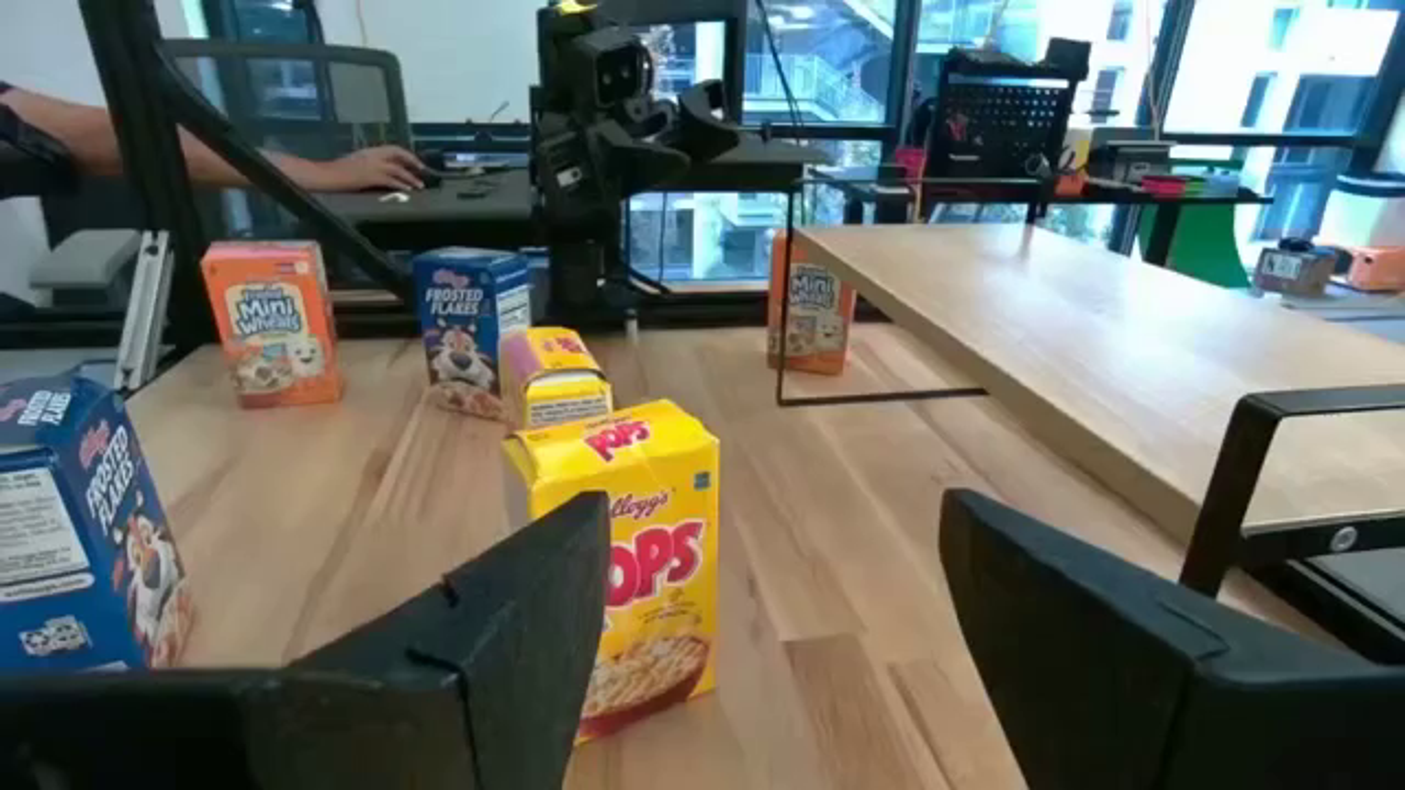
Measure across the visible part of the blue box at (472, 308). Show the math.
Actual size ≈ 13.0 cm
Edges: (469, 249), (479, 416)
Apparent size = √((479 − 469)² + (416 − 249)²) = 167 px
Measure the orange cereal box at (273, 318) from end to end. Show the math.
Actual size ≈ 12.7 cm
Edges: (258, 243), (290, 404)
Apparent size = √((290 − 258)² + (404 − 243)²) = 164 px
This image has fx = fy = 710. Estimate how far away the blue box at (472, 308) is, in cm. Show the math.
Depth = focal length × actual size ÷ apparent size = 710 × 13.0 ÷ 167 = 55.3 cm
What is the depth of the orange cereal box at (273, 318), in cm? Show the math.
Depth = focal length × actual size ÷ apparent size = 710 × 12.7 ÷ 164 = 55.0 cm
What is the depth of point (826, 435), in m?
0.547
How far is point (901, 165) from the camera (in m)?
2.384
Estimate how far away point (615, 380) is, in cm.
63.1
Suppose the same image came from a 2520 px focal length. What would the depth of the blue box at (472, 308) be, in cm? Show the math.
Depth = focal length × actual size ÷ apparent size = 2520 × 13.0 ÷ 167 = 196.2 cm
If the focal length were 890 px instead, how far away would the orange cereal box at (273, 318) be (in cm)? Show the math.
Depth = focal length × actual size ÷ apparent size = 890 × 12.7 ÷ 164 = 68.9 cm
